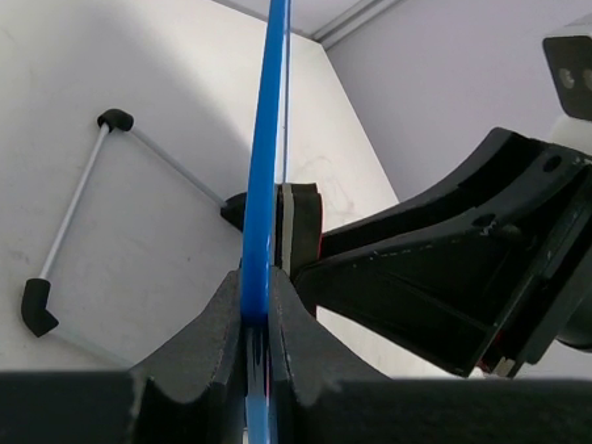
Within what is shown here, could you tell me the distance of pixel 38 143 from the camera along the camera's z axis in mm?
265

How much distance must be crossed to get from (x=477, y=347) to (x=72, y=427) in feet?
0.683

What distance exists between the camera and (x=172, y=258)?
0.315 metres

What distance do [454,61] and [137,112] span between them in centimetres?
56.6

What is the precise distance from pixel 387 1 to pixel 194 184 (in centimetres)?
56.2

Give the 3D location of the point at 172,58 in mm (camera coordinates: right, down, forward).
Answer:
(-101, -134, 416)

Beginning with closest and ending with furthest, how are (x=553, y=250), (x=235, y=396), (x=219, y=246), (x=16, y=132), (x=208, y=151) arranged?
(x=235, y=396) < (x=553, y=250) < (x=16, y=132) < (x=219, y=246) < (x=208, y=151)

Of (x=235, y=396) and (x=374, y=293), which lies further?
(x=374, y=293)

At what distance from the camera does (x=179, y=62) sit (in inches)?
16.56

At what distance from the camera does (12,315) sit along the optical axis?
214mm

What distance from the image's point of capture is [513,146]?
0.812 feet

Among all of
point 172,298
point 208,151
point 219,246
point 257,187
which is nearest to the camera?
point 257,187

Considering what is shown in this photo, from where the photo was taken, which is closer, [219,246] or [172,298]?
[172,298]

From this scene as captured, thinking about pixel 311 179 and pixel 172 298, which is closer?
pixel 172 298

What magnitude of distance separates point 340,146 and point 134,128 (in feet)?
1.253

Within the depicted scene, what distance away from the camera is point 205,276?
33.3cm

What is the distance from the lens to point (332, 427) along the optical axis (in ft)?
0.113

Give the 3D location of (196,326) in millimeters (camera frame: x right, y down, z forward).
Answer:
(-20, 20, 100)

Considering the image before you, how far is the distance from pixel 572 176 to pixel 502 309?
5.8cm

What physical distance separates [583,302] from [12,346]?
0.242m

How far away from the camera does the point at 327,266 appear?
0.725 feet

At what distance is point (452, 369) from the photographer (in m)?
0.220

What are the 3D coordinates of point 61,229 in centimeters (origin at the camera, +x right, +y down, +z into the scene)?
(-11.9, 0.4, 25.3)
